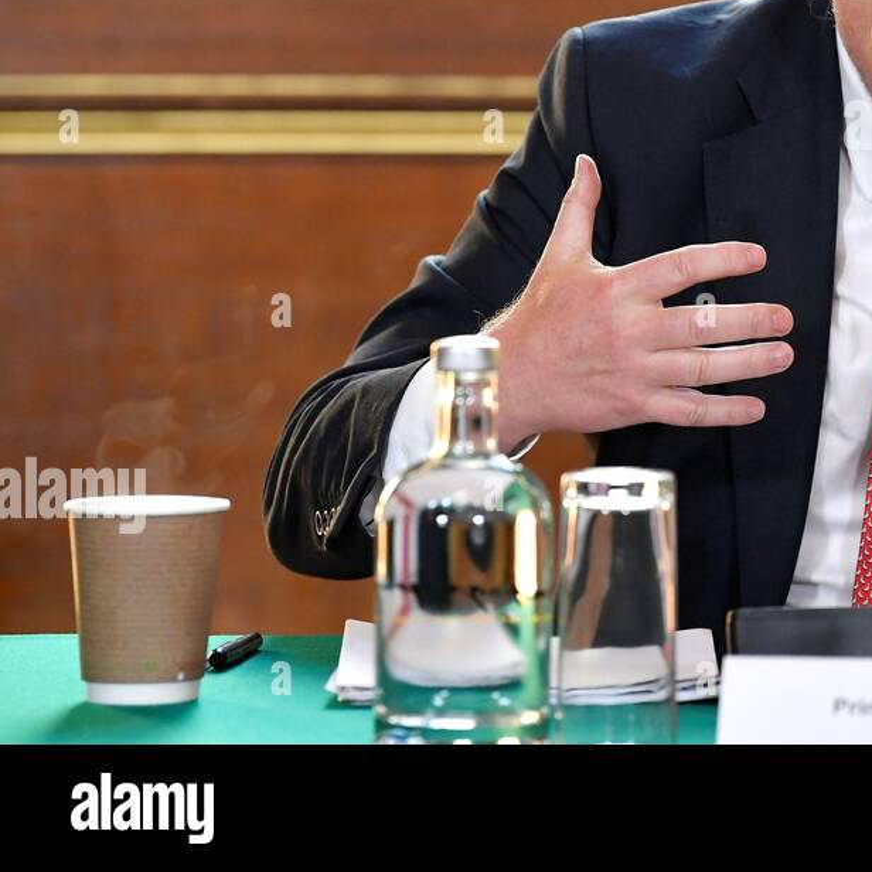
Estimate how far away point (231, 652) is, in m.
3.457
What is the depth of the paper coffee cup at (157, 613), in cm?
336.0
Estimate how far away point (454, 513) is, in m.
3.199
